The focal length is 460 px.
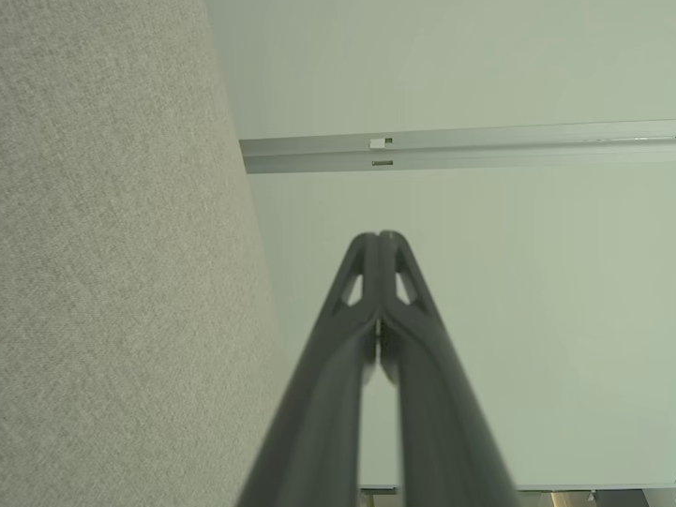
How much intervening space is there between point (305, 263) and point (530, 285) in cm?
43.6

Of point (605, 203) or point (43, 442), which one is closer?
point (43, 442)

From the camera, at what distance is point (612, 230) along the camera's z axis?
771mm

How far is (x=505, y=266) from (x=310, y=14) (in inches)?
21.82

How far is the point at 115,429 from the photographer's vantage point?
23.6 cm

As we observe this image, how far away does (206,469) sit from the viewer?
0.334 m

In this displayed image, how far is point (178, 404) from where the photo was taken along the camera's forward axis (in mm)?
296

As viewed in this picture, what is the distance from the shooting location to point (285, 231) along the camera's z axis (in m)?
0.858

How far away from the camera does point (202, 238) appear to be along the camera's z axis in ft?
1.074

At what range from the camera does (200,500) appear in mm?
325

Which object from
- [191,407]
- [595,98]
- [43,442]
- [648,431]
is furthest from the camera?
[648,431]

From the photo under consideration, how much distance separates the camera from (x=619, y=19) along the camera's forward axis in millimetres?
570

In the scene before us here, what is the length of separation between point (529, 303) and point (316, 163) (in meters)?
0.499

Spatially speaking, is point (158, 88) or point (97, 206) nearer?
point (97, 206)

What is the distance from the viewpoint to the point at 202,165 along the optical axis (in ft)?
1.090

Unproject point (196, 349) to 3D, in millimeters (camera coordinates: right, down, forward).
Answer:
(-95, 64, 319)

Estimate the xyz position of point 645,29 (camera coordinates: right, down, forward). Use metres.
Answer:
(0.429, -0.312, 0.574)

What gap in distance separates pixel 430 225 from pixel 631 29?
1.387 feet

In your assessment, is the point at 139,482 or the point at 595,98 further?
the point at 595,98

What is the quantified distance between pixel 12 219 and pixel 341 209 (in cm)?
65.9

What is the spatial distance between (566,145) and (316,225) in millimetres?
447

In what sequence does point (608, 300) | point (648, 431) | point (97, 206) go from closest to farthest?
point (97, 206) < point (608, 300) < point (648, 431)

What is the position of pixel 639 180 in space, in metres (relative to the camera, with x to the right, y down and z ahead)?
(0.504, -0.122, 0.712)
